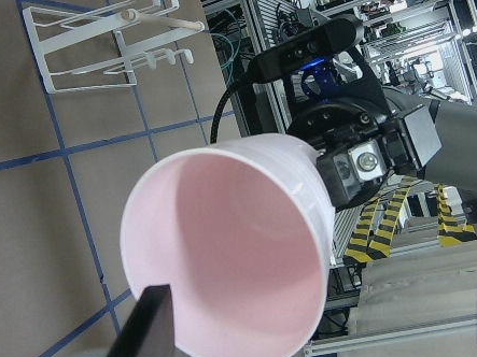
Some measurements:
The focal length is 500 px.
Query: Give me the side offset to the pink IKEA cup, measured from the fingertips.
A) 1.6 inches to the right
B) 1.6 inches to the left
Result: B) 1.6 inches to the left
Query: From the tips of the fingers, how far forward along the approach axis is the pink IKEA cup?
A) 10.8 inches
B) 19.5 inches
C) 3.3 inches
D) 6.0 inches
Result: C) 3.3 inches
